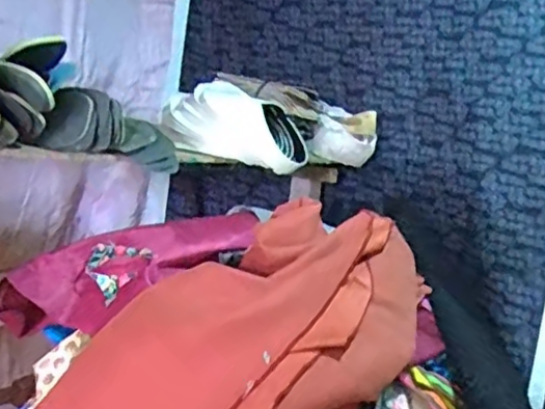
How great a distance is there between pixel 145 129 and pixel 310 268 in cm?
33.9

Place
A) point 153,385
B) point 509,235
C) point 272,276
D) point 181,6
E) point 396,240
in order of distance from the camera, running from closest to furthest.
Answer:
point 153,385 → point 272,276 → point 396,240 → point 509,235 → point 181,6

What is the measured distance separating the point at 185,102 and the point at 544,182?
641mm

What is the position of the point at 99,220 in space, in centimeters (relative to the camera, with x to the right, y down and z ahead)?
(-40.1, 3.7, 150.7)

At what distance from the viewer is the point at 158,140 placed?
38.52 inches

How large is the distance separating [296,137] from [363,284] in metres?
0.341

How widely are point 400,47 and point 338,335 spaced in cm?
72.5

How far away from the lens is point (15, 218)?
1.313 metres

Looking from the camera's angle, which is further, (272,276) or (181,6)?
(181,6)

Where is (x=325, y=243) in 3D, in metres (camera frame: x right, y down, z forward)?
(0.077, 0.056, 0.940)

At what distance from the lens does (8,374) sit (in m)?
1.300

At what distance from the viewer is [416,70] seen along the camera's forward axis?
1.308m

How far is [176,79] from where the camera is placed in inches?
65.05

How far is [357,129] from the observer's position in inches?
48.86

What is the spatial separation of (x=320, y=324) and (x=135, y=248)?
0.272 m

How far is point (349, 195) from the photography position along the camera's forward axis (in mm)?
1448

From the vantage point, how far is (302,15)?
1482 mm

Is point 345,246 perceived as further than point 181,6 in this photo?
No

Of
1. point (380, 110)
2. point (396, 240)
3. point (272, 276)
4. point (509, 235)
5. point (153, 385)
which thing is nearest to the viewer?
point (153, 385)

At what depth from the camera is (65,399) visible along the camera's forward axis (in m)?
0.782

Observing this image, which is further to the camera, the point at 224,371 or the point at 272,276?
the point at 272,276

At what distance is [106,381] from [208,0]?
3.693 ft

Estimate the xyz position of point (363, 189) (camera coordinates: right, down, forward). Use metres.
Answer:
(0.200, -0.033, 1.420)
